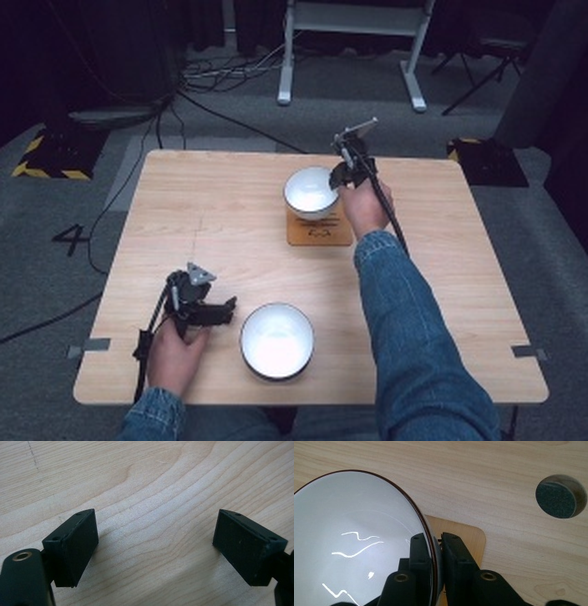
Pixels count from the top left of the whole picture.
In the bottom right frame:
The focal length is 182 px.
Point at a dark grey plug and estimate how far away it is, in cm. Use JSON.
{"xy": [561, 496], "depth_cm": 20.1}
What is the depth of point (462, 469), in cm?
21.5
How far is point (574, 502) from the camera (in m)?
0.197
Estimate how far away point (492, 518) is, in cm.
19.9
